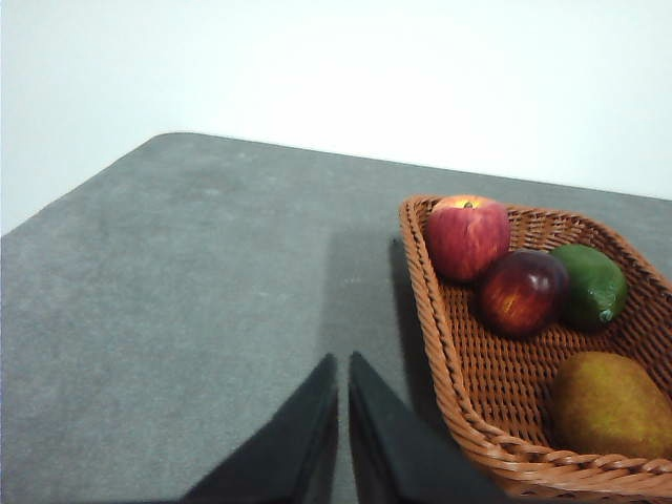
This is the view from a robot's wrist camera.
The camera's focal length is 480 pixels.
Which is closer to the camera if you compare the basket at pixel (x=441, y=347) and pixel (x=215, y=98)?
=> basket at pixel (x=441, y=347)
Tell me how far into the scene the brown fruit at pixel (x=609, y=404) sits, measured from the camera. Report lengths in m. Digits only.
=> 0.251
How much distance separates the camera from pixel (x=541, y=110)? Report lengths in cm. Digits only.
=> 69.4
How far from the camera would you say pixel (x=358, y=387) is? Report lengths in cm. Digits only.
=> 10.1
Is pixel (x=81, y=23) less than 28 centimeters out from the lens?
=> Nope
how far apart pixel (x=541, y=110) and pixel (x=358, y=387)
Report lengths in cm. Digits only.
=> 69.8
